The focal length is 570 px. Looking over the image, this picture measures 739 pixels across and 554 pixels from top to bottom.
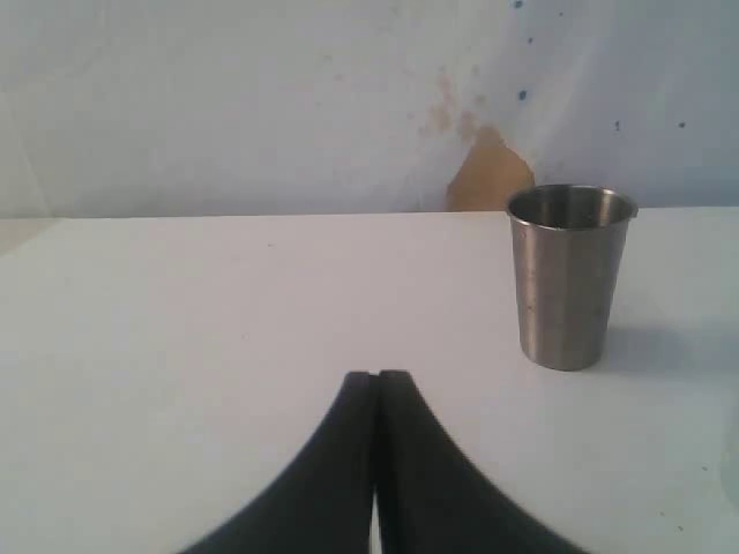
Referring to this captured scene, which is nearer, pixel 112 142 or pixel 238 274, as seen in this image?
pixel 238 274

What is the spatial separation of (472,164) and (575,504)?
0.488 m

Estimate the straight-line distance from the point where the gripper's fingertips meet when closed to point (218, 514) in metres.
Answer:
0.263

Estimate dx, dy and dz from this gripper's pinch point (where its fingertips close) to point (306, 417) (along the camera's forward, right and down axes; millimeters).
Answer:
(282, -45, 85)

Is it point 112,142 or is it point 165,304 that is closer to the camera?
point 165,304

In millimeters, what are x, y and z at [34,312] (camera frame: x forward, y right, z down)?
(571, -331, 60)

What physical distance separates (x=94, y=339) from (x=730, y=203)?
2.446ft

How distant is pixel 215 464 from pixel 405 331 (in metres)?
0.191

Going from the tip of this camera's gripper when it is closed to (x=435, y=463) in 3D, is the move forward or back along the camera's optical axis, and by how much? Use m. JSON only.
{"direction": "back", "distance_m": 0.039}

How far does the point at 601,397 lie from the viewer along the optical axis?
401 millimetres

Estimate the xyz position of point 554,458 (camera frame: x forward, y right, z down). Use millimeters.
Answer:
(355, 116, 128)

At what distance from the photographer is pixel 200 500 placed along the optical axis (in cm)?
34.5

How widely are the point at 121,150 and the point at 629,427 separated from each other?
695mm

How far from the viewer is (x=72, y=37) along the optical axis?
71.5cm

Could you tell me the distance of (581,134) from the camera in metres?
0.705

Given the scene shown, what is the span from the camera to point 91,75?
73.5 cm

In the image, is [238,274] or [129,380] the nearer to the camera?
[129,380]

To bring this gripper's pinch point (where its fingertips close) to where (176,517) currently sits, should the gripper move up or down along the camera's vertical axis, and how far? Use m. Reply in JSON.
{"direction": "down", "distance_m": 0.124}

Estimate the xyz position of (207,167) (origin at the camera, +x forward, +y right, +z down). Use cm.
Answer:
(77.8, -21.9, -11.4)

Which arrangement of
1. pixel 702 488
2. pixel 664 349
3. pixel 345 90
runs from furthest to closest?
pixel 345 90, pixel 664 349, pixel 702 488

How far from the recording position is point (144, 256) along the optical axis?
0.675 meters

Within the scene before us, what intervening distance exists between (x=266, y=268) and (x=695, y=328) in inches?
16.19

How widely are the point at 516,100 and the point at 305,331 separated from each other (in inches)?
15.67

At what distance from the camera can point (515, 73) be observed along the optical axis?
681 millimetres

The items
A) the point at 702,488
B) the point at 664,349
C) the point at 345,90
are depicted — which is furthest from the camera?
the point at 345,90

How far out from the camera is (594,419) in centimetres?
38.2

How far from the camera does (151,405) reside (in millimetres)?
428
